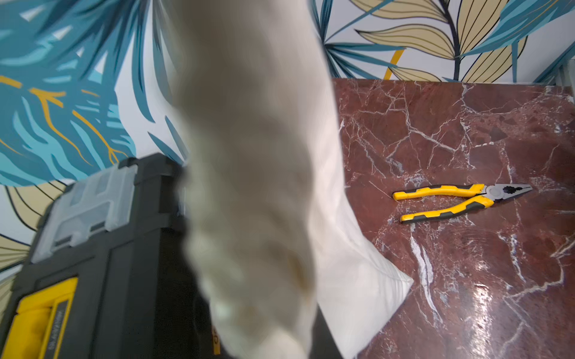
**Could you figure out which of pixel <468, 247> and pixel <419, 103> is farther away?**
Pixel <419, 103>

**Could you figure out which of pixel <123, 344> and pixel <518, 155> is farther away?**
Pixel <518, 155>

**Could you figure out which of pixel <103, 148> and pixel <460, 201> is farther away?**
Pixel <103, 148>

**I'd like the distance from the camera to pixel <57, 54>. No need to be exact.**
About 316 mm

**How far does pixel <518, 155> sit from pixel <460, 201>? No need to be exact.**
About 123 mm

